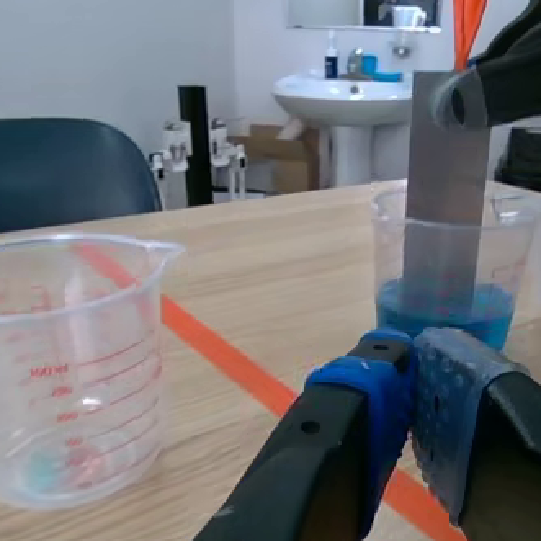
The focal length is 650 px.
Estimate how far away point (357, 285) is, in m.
0.480
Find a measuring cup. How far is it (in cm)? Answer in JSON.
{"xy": [35, 366], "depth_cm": 20.4}
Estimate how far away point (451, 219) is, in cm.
32.6
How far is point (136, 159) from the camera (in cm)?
73.8
